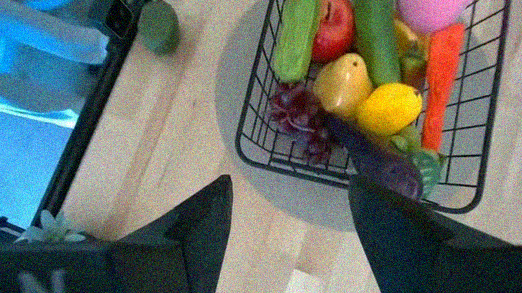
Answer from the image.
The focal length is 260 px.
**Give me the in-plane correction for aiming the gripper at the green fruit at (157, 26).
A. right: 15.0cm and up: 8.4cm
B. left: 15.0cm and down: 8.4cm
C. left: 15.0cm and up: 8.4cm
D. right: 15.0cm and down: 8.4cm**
C

